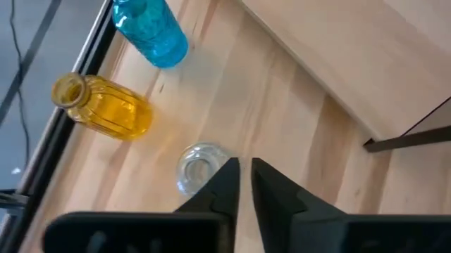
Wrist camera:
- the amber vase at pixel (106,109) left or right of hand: left
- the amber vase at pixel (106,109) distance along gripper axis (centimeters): 13.7
